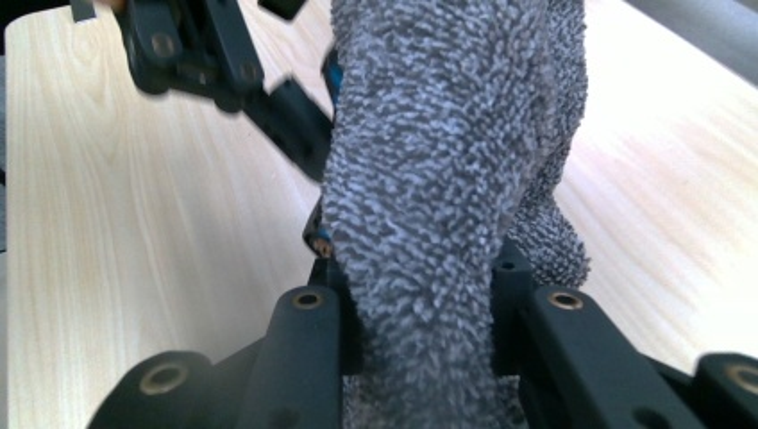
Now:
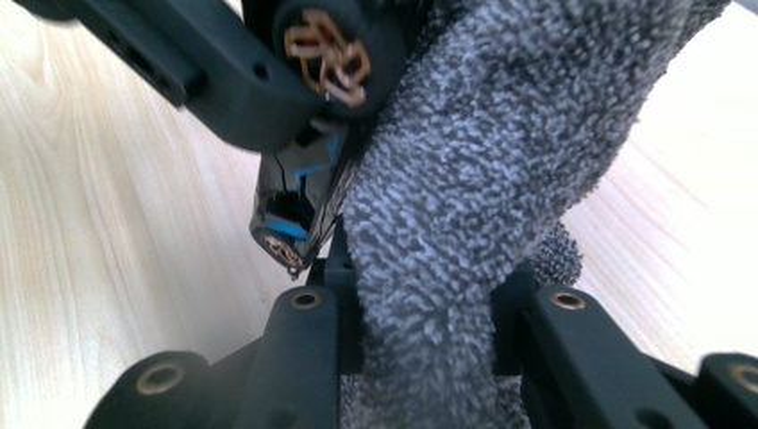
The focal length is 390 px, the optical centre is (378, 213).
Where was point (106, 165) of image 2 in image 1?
[153, 180]
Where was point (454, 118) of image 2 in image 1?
moved
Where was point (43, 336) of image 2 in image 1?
[94, 324]
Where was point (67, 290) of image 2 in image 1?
[115, 286]
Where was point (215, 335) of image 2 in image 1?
[240, 332]
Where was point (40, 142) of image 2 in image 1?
[98, 157]
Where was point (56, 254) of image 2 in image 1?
[107, 254]
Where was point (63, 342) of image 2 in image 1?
[110, 330]
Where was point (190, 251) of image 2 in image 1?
[222, 258]
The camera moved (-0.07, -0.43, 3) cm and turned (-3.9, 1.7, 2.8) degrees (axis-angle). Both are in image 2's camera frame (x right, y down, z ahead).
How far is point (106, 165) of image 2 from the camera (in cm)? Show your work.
Same point in image 1: (153, 180)
Lens distortion: small
With the camera's turn undone = (153, 180) rotated by (3.9, -1.7, -2.8) degrees = (134, 164)
Parallax in x = 134 - 106 = 28 px
Pixels from centre = 134 - 378 = -244 px
Depth = (focal length * move right - pixels from centre * move ahead) / parallax = (390 * (-0.07) - (-244) * 3) / 28 = (-27.3 - (-732)) / 28 = 704.7 / 28 = 25.2 cm
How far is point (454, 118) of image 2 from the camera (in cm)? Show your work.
Same point in image 1: it moved, so can't triangulate
Depth ≈ 6.8 cm
